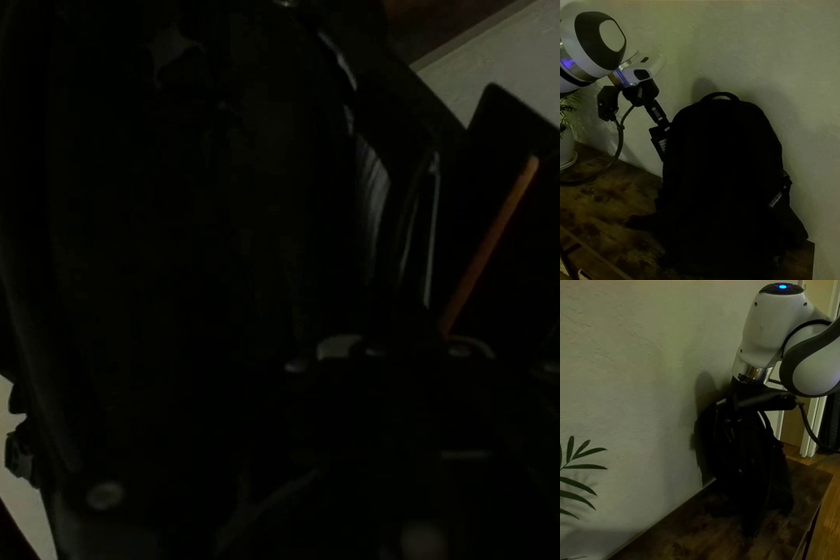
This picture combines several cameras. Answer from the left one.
**Question:** how far away is point (438, 79) from the camera in this shot
**Answer:** 418 mm.

**Question:** Calculate the distance from point (469, 345) to point (79, 536).
**Answer:** 91 mm.

**Question:** Which sits closer to the camera, point (503, 44) or point (469, 345), in this frame?
**Answer:** Point (469, 345).

**Question:** How far away does point (79, 536) sit from the point where this was shot?
**Answer:** 77 mm.

**Question:** How far into the scene is point (535, 43), counting from the camera?
**Answer:** 386 mm.

**Question:** From the camera's point of view, which is nearer: point (169, 27) or point (471, 68)?
**Answer:** Point (169, 27).

